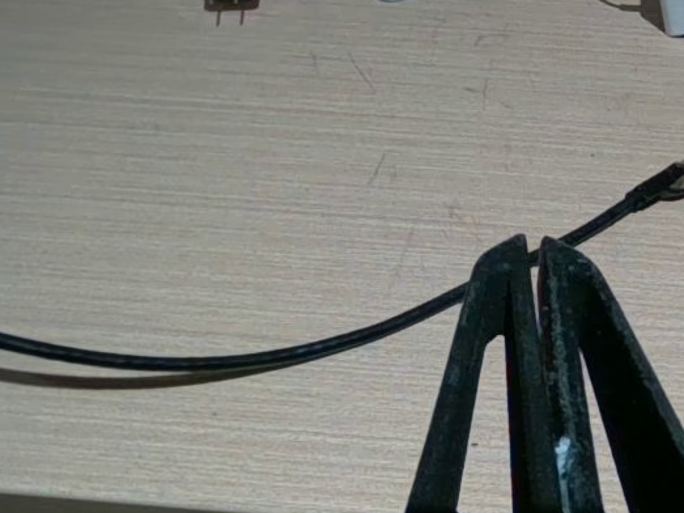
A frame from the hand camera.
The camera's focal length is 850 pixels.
Which has the larger distance to the camera, the spot at column 344, row 73 or the spot at column 344, row 317?
Answer:
The spot at column 344, row 73.
So how far away from us is the spot at column 242, row 111 in this picture?
Answer:
17.3 inches.
Can you estimate how far the spot at column 385, row 124 is from the spot at column 344, row 317?
Answer:
4.9 inches.
Could you work out the distance between the spot at column 344, row 73 and the spot at column 68, row 497?
Answer:
10.0 inches.
